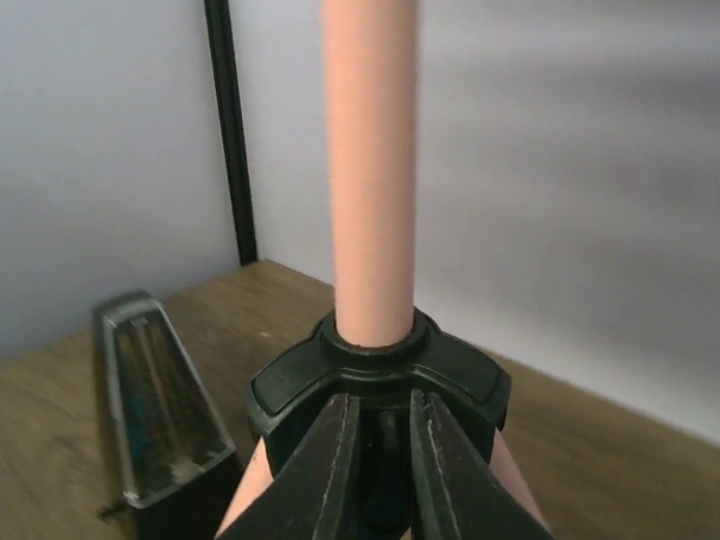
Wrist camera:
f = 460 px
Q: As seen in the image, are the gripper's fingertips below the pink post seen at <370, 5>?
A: Yes.
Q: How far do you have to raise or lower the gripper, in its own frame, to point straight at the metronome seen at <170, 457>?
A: 21.0 cm down.
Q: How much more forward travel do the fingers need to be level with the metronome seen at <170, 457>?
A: 17.3 cm.
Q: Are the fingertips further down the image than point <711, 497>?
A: No.
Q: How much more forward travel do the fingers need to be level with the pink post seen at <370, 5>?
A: 2.7 cm.
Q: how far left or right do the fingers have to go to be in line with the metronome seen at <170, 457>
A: 15.9 cm to the left.
